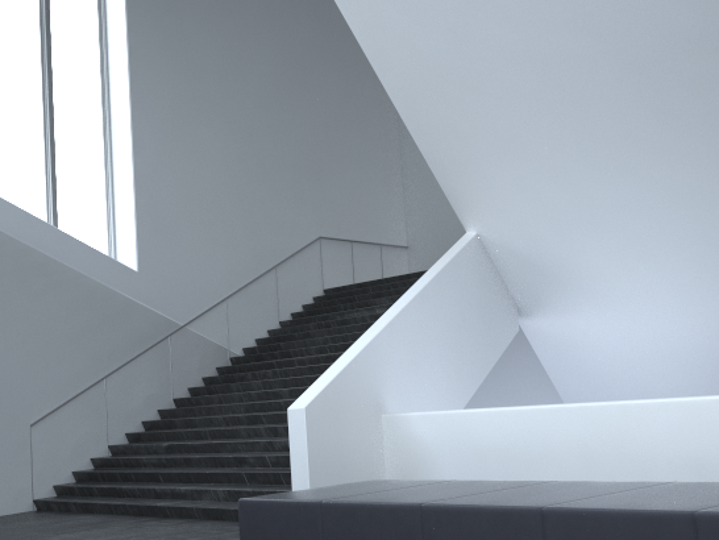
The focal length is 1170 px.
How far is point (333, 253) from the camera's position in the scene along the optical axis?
24.9 metres

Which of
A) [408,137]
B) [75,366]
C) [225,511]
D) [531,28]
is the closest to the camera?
[531,28]

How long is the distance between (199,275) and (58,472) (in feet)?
15.1

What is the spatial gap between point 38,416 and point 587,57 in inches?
404

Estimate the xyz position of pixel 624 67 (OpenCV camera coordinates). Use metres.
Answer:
(2.89, -2.20, 12.51)

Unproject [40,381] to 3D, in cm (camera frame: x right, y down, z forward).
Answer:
(-486, 169, 1834)

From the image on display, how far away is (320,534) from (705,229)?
7.28 metres

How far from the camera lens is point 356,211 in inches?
1014

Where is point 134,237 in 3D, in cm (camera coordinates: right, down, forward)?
(-382, -56, 2032)

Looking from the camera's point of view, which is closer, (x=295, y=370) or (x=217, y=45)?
(x=295, y=370)

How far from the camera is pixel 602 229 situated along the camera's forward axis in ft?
51.4

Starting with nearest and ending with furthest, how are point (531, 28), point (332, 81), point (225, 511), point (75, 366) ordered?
point (531, 28) < point (225, 511) < point (75, 366) < point (332, 81)

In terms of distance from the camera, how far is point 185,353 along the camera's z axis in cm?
2095

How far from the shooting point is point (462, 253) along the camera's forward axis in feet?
57.3

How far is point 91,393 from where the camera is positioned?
1912 centimetres

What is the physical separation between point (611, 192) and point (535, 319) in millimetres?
5050

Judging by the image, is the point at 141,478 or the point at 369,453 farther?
the point at 141,478

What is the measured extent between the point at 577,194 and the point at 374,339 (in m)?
3.37

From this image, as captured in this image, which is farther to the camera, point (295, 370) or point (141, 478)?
point (295, 370)

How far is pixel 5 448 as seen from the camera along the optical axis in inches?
697

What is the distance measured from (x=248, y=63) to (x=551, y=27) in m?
11.5

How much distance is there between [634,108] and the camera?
1301cm

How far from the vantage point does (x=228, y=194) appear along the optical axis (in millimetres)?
22365
